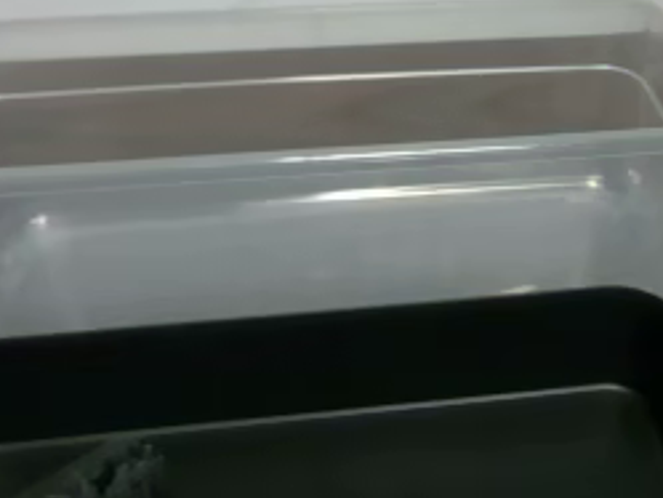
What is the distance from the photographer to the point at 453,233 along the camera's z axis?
11.94 inches

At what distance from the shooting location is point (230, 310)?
33.1 cm

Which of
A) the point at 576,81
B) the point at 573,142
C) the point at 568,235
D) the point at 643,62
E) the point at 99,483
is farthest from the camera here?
the point at 576,81

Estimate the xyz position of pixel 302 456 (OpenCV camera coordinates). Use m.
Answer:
(-0.008, 0.072, 0.317)

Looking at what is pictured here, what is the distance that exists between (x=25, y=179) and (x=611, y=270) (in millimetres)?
199

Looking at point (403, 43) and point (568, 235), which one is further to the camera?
point (403, 43)

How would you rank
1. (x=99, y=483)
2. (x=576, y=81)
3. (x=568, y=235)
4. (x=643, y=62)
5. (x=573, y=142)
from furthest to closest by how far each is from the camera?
(x=576, y=81) → (x=643, y=62) → (x=568, y=235) → (x=573, y=142) → (x=99, y=483)

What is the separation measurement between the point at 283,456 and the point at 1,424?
0.328 feet

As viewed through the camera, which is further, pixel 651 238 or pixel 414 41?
pixel 414 41

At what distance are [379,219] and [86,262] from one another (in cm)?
10.1

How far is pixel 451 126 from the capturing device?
424 millimetres

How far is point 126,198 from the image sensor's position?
0.304 meters

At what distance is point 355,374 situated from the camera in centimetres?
32.6

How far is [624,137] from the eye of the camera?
0.274m

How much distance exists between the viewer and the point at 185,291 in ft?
1.072

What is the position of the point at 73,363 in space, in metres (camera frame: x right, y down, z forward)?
(-0.085, 0.038, 0.328)

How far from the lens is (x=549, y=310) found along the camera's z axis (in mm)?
307

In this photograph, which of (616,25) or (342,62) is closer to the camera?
(616,25)

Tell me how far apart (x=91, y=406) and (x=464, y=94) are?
20.7cm

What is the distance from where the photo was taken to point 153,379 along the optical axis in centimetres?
33.0

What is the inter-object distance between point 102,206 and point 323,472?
0.116 metres

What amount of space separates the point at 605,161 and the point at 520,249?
0.046m

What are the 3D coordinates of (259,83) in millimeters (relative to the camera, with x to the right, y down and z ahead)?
(-32, -78, 418)
